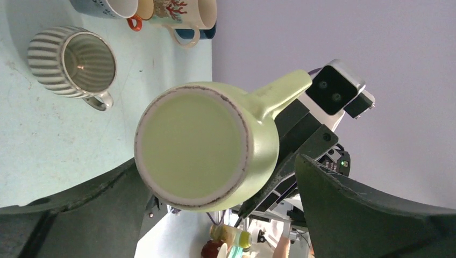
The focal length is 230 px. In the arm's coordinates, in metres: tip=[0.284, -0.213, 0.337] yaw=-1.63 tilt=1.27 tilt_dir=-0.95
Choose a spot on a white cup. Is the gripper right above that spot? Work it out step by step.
White cup: at (108, 10)
Going straight down, the gripper lands: left of the picture
Offset right in the picture ≈ 0.145 m
Offset up in the picture ≈ 0.145 m
Picture right, in the arm's axes = (cos(yaw), sin(yaw)) = (cos(-1.63), sin(-1.63)) = (-0.059, -0.998)
Picture up, in the arm's axes = (-sin(yaw), cos(yaw)) = (0.998, -0.059)
Move = offset right × picture right + offset up × picture up = 0.145 × (-0.059, -0.998) + 0.145 × (0.998, -0.059) = (0.136, -0.153) m
Target = tip + move = (0.284, -0.213) + (0.136, -0.153) = (0.420, -0.366) m
Distance to move = √(0.136² + (-0.153)²) = 0.205 m
Lined up (within 0.02 m)? 0.205 ≥ 0.02, so no
